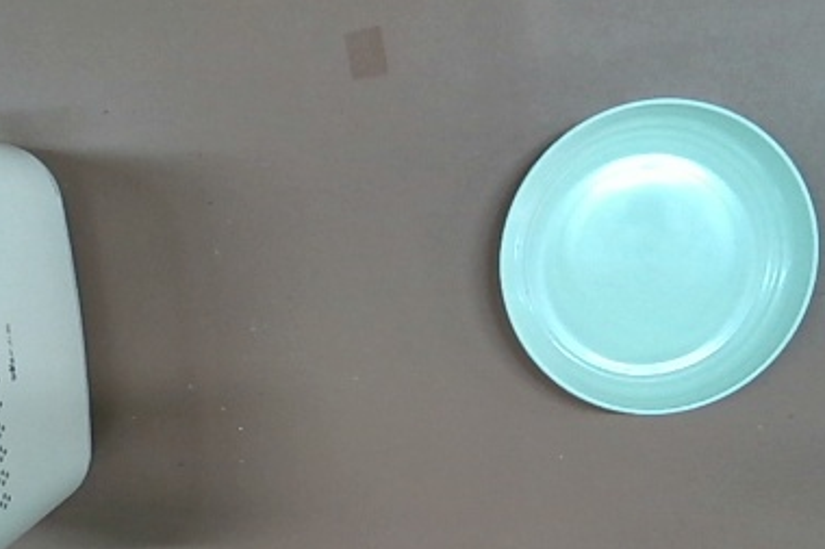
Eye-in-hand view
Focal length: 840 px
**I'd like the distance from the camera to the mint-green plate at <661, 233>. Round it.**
0.55 m

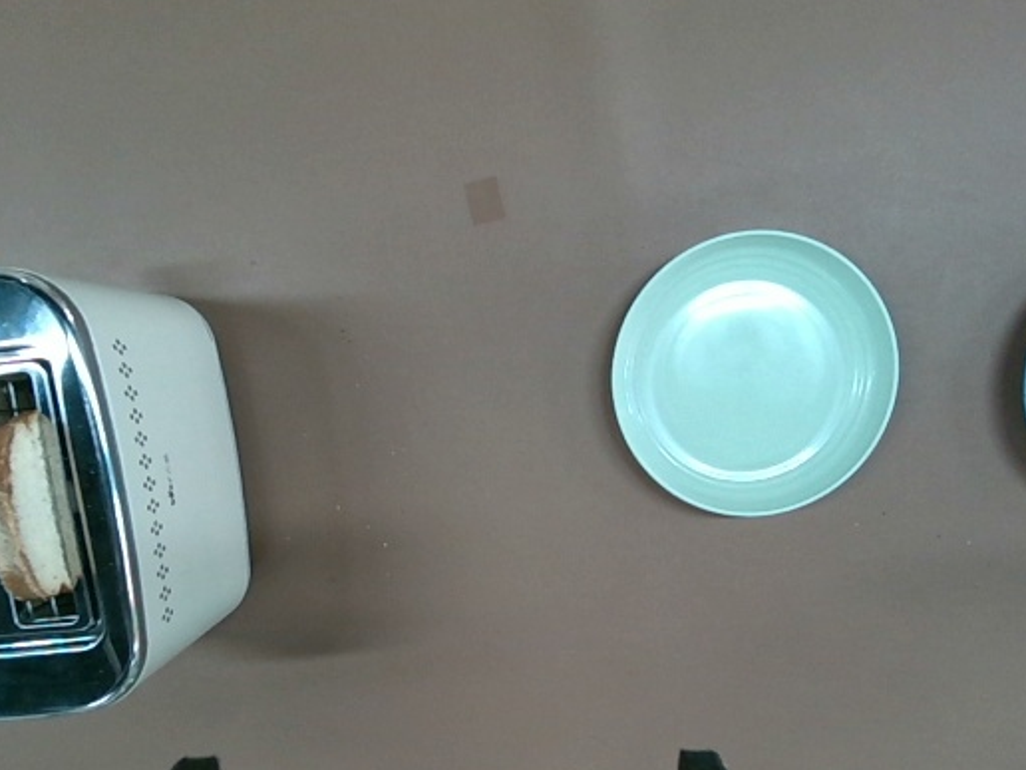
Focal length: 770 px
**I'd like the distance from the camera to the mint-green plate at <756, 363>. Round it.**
0.56 m

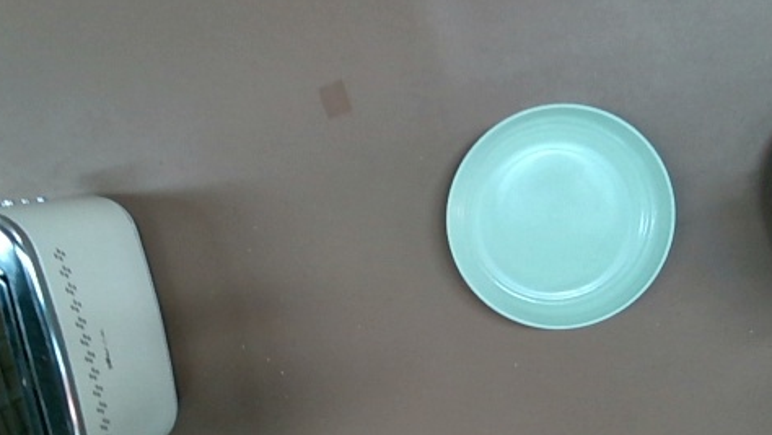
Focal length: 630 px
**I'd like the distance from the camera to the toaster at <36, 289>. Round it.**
0.43 m

